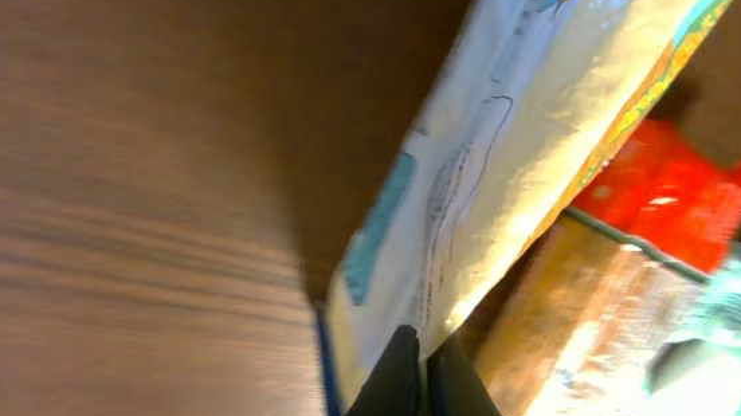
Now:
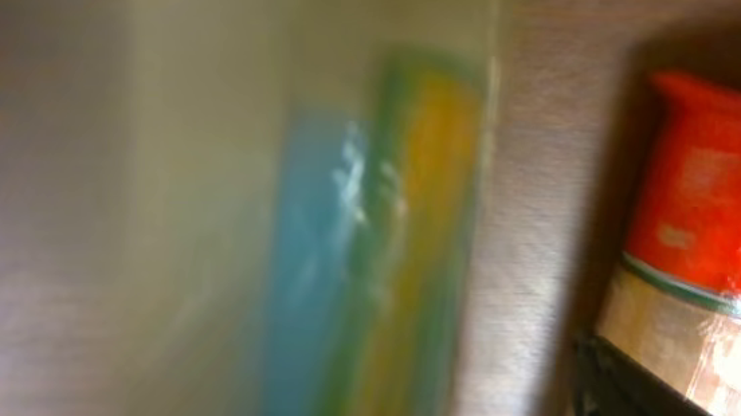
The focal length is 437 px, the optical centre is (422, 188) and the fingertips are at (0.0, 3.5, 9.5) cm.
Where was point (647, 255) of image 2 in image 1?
[584, 205]
